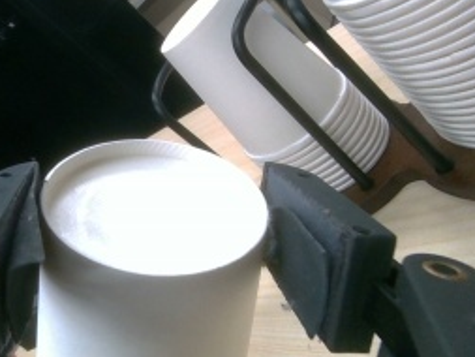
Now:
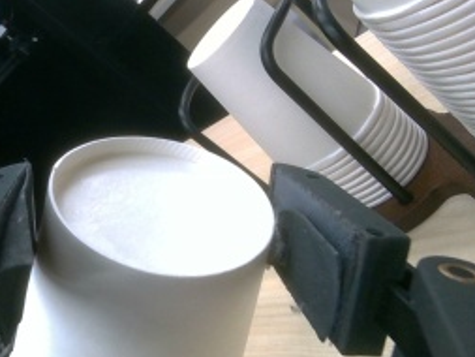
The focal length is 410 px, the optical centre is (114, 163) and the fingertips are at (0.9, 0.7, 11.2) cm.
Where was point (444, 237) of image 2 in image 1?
[400, 221]
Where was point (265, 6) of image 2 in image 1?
out of view
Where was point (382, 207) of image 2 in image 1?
[345, 192]
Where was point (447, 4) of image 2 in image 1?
out of view
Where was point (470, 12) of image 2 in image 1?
[430, 0]
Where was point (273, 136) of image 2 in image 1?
[244, 122]
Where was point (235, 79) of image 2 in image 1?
[207, 64]
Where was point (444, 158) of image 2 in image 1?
[403, 146]
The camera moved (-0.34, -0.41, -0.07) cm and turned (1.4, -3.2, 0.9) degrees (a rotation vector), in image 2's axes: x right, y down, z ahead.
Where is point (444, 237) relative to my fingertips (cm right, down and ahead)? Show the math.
Same point in image 1: (400, 221)
Lens distortion: small
Without the rotation = (400, 221) rotated by (-1.4, 3.2, -0.9) degrees = (438, 229)
Shift in y = 229 - 237 = -8 px, too small to triangulate
Depth by eye ≈ 20.4 cm
Right of the camera ≈ 16.6 cm
Down from the camera ≈ 3.7 cm
From the fingertips = (right, down, depth) - fingertips = (16.6, 3.7, 20.4) - (0.9, 0.7, 11.2) = (15.7, 3.0, 9.2) cm
Is that point where the fingertips would close? no
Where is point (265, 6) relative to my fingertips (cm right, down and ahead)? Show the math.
Same point in image 1: out of view, so can't triangulate
Depth by eye ≈ 21.6 cm
Right of the camera = (x - centre x) × depth / focal length = (265 - 114) × 21.6 / 410 = 8.0 cm
Down from the camera = (y - centre y) × depth / focal length = (6 - 163) × 21.6 / 410 = -8.3 cm
From the fingertips = (right, down, depth) - fingertips = (8.0, -8.3, 21.6) - (0.9, 0.7, 11.2) = (7.1, -9.0, 10.4) cm
Is that point where the fingertips would close? no
